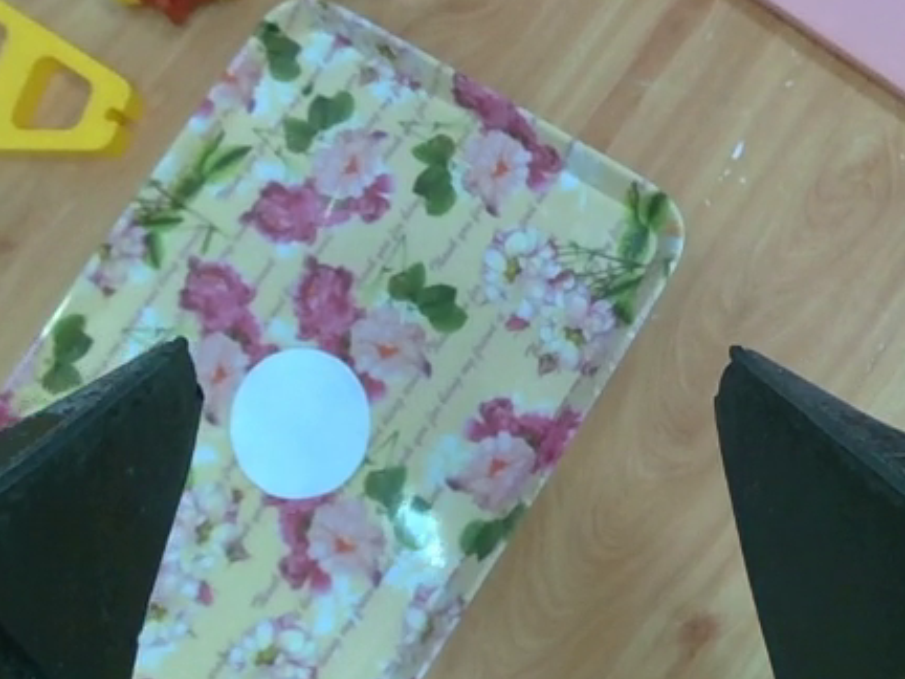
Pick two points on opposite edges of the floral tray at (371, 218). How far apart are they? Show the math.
Actual size: about 21.5 cm
Edge pixels: (85, 272), (506, 539)
Size in the image = sqrt((506 - 85)^2 + (539 - 272)^2) = 499 px
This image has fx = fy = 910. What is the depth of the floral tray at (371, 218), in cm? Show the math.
Distance = focal length * actual size / size in the image = 910 * 21.5 / 499 = 39.2 cm
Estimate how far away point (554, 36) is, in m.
0.411
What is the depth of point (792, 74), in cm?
39.5
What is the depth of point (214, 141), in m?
0.412
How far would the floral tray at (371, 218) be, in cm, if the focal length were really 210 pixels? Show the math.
Distance = focal length * actual size / size in the image = 210 * 21.5 / 499 = 9.0 cm
